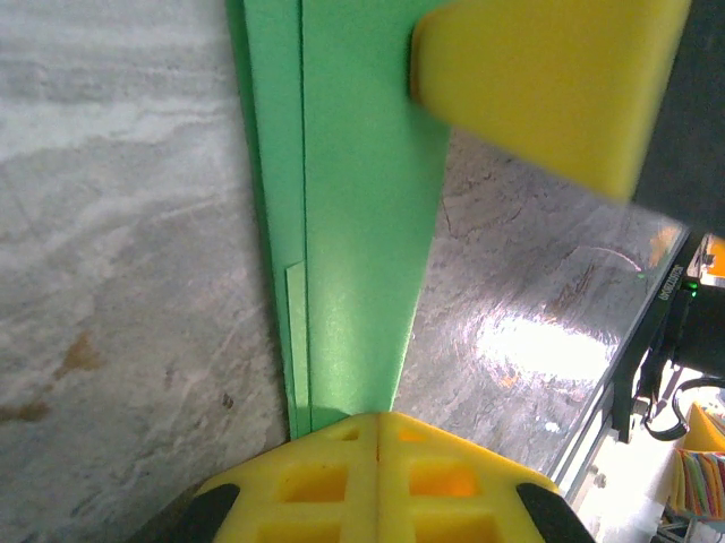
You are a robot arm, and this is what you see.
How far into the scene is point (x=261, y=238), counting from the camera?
6.7 centimeters

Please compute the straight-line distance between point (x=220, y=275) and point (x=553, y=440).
18.6 centimeters

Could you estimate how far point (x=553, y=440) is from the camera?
19.7 centimeters

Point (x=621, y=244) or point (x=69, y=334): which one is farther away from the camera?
point (x=621, y=244)

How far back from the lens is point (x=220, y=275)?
6.3 centimeters

